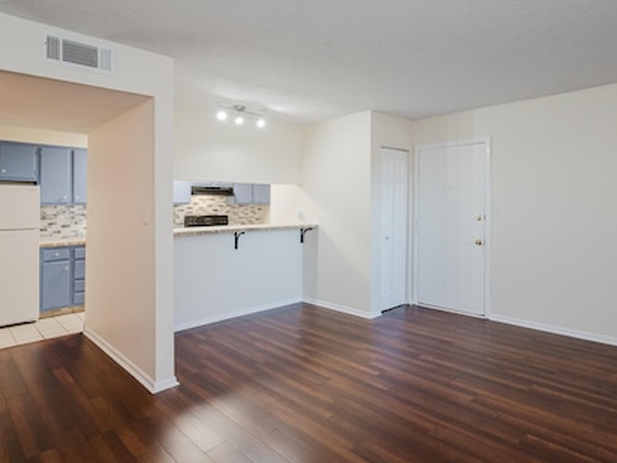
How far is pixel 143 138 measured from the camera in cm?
324

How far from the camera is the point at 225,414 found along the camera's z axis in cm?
274

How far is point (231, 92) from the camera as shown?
408cm

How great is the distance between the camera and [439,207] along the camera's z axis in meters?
4.96

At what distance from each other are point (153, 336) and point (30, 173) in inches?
127

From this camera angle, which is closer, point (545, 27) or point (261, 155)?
point (545, 27)

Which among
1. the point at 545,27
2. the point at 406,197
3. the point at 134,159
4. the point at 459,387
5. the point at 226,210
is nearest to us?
the point at 545,27

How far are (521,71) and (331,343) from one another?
300cm

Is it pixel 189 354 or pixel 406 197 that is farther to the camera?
pixel 406 197

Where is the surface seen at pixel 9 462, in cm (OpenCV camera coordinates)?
(-154, 121, 241)

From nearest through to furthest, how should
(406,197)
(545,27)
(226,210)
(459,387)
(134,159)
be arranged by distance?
1. (545,27)
2. (459,387)
3. (134,159)
4. (406,197)
5. (226,210)

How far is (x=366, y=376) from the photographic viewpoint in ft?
10.4

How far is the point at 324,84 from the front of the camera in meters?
3.72

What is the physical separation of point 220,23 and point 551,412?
10.6ft

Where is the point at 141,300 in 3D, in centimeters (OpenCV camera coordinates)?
(-127, 53, 337)

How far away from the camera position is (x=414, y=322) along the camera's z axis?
451 cm

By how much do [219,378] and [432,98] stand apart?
10.9ft

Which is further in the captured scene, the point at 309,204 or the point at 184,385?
the point at 309,204

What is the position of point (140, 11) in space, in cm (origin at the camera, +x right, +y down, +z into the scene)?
(-96, -128, 244)

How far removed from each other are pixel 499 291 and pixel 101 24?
4.32 meters

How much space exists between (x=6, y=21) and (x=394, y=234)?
4.05 meters

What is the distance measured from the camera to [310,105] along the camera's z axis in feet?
14.8

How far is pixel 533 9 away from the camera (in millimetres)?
2117
